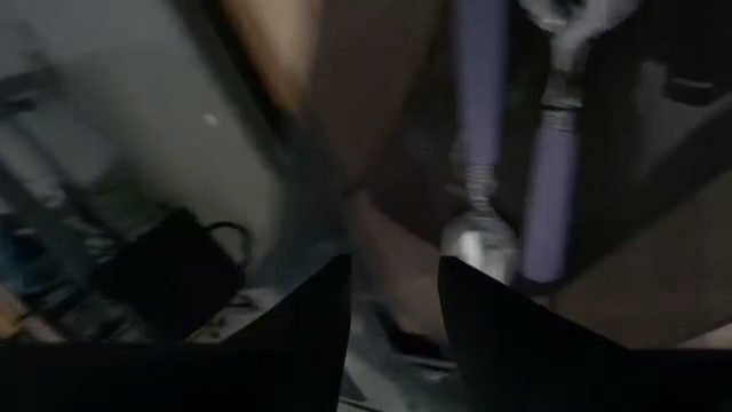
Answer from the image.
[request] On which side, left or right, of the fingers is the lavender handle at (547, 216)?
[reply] Pretty sure it's right.
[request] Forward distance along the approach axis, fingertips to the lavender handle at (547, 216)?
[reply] Estimated 59 millimetres.
